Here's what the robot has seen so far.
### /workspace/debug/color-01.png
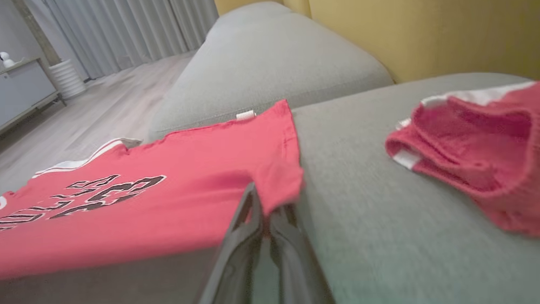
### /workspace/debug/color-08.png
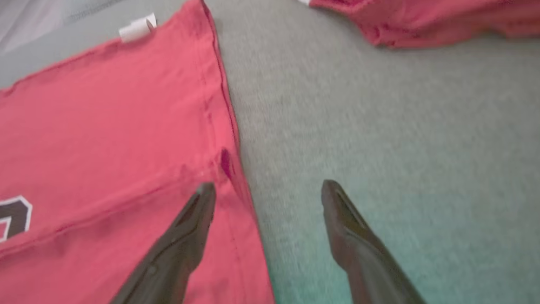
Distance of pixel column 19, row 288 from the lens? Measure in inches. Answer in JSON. {"value_in": 5.4}
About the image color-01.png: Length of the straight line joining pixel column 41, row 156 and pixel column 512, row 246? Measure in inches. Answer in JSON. {"value_in": 85.5}
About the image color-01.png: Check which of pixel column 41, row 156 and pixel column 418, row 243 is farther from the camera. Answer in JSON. {"value": "pixel column 41, row 156"}
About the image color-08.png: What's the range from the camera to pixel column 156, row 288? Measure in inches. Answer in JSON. {"value_in": 2.4}
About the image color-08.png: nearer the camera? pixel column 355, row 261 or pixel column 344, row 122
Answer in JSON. {"value": "pixel column 355, row 261"}
